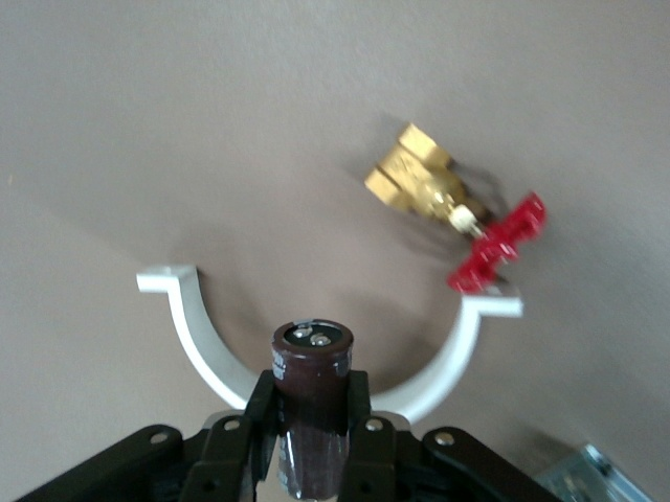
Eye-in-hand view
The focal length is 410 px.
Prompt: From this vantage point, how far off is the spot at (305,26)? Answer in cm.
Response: Its depth is about 19.2 cm.

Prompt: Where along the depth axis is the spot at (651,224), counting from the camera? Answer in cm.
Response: It's 18.4 cm away.

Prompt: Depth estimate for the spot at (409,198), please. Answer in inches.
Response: Depth: 7.1 in.

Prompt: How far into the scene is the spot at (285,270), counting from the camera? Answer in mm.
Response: Maybe 227 mm.

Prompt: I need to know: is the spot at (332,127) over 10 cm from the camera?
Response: yes

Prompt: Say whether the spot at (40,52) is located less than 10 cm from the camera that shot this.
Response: no

